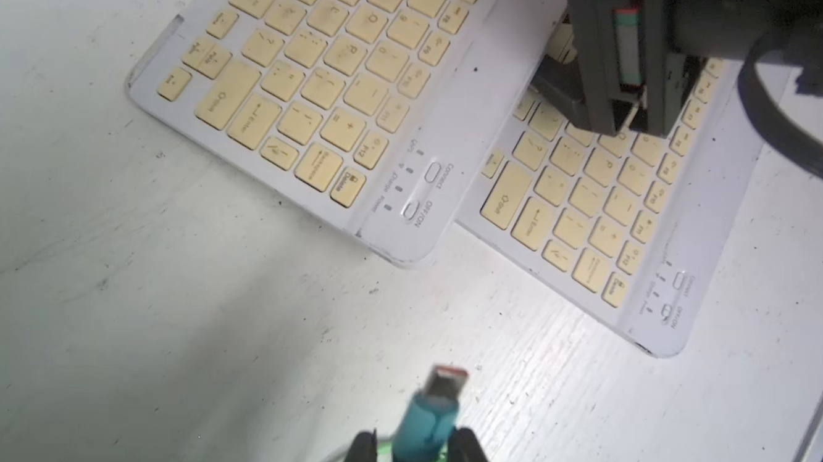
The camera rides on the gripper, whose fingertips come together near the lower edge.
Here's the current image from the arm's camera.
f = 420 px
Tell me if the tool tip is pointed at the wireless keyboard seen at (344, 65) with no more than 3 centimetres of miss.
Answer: nope
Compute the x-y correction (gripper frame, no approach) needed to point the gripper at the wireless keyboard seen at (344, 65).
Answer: left: 3.4 centimetres, up: 6.0 centimetres
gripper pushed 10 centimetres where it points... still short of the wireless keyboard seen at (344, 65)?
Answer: yep
